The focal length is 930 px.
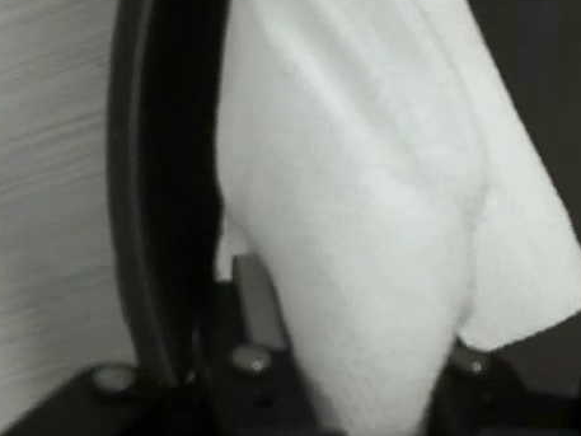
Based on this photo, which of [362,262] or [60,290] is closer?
[362,262]

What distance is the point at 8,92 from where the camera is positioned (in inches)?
8.81

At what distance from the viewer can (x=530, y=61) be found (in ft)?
0.732

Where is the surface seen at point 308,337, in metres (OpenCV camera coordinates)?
(0.002, 0.017, 0.136)

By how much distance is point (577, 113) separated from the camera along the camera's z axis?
0.748 ft

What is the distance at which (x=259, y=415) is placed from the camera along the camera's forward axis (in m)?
0.116

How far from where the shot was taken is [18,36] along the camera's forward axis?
0.219 meters

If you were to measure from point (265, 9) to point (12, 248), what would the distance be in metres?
0.128

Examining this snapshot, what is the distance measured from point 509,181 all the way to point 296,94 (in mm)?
46

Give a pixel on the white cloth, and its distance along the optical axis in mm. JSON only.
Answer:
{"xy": [373, 127], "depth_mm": 137}

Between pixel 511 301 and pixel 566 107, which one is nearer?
pixel 511 301

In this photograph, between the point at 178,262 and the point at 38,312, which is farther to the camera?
the point at 38,312

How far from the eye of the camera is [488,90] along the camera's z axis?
0.161 meters

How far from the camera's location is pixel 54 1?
0.216 m

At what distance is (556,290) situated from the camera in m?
0.173

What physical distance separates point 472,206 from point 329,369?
0.032 meters

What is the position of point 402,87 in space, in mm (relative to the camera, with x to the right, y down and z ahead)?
(16, -19, 139)
